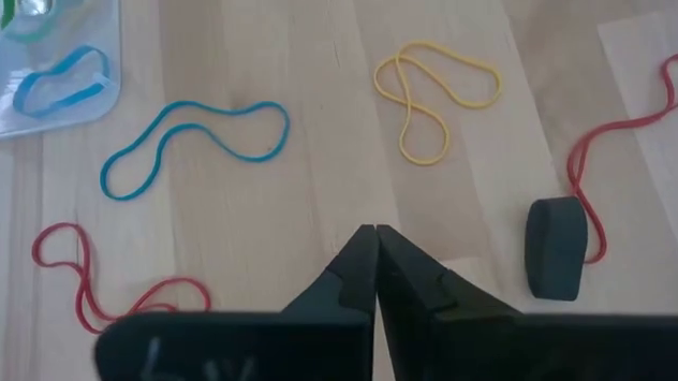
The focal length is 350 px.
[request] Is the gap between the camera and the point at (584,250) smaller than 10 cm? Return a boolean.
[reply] false
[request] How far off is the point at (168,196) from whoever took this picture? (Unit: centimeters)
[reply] 22.3
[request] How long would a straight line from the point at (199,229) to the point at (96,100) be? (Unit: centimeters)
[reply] 12.3
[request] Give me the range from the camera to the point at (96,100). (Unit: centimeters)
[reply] 24.2
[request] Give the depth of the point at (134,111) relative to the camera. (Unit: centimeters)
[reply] 23.9
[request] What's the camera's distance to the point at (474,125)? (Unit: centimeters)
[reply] 21.0
